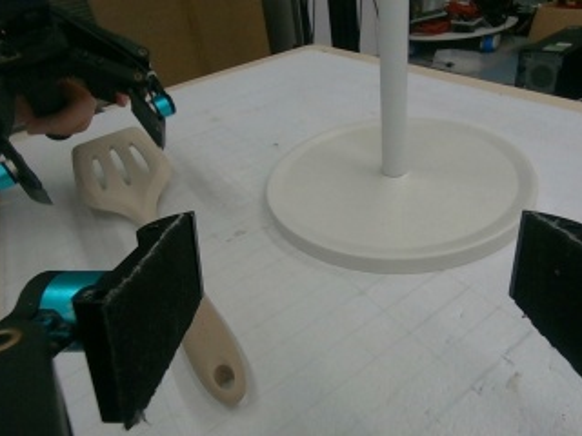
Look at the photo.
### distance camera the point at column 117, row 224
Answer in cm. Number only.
33.7

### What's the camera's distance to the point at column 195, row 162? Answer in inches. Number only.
16.1

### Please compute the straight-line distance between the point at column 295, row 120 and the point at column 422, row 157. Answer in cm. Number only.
18.0

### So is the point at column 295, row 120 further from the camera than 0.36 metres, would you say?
yes

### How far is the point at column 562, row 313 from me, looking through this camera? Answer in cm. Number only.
7.8

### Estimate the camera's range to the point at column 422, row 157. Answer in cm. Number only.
32.3

